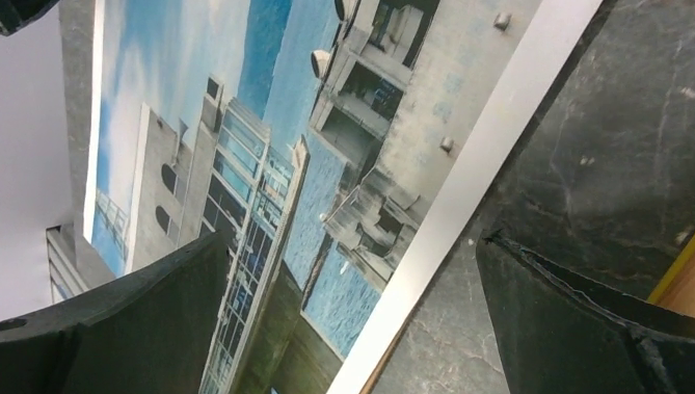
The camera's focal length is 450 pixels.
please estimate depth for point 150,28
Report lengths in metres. Somewhere near 0.267m.
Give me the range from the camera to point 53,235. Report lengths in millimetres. About 537mm from the camera.
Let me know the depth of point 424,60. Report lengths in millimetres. Somewhere near 150mm.
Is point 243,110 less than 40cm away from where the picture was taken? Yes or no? Yes.
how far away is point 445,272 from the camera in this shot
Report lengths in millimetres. 166mm, roughly.
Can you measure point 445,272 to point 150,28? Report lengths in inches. About 8.8in.
